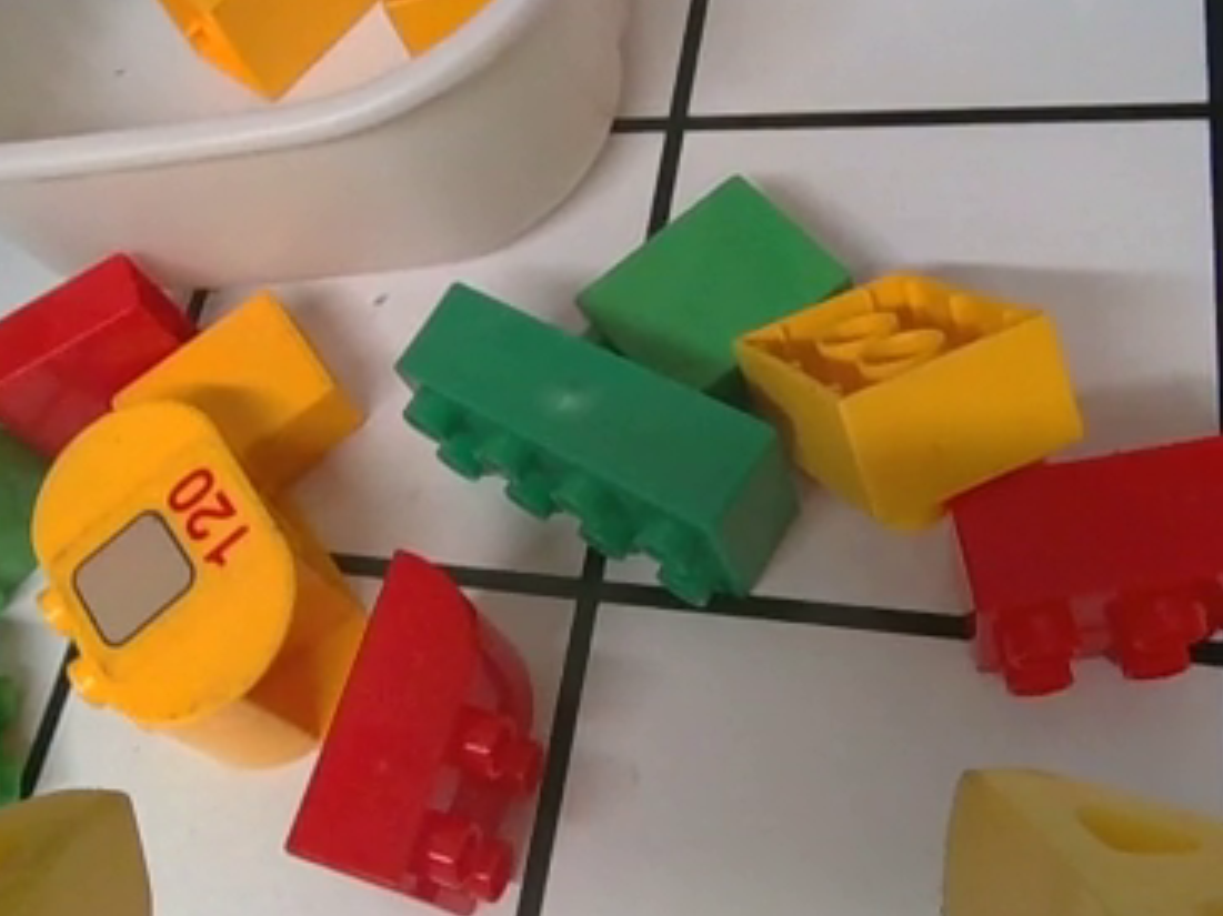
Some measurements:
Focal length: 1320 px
To grasp the long green brick located at x=668, y=474, the gripper must open about 2.6cm.
The longest visible dimension of the long green brick located at x=668, y=474 is 6.9cm.
In camera coordinates, the long green brick located at x=668, y=474 has a depth of 19.8cm.
